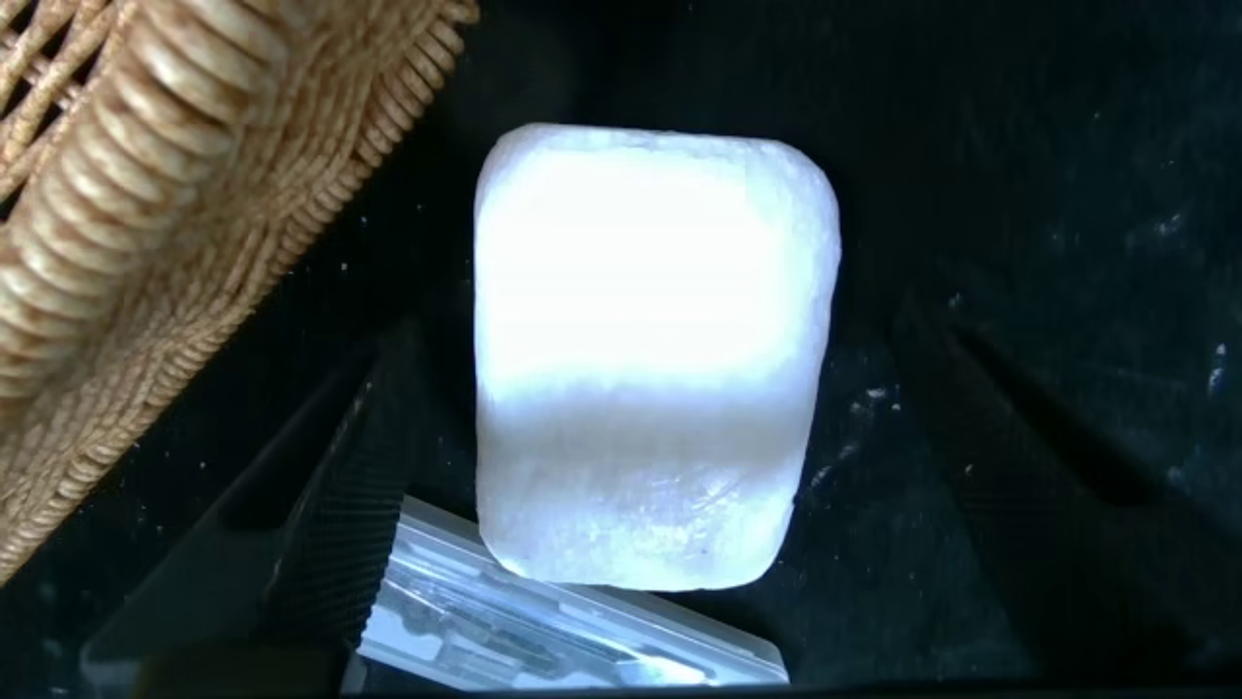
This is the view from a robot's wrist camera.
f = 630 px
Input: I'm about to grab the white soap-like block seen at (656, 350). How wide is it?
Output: I'd estimate 5.8 cm.
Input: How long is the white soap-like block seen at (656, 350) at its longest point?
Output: I make the white soap-like block seen at (656, 350) about 8.2 cm.
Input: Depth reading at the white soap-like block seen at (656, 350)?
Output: Its depth is about 10.2 cm.
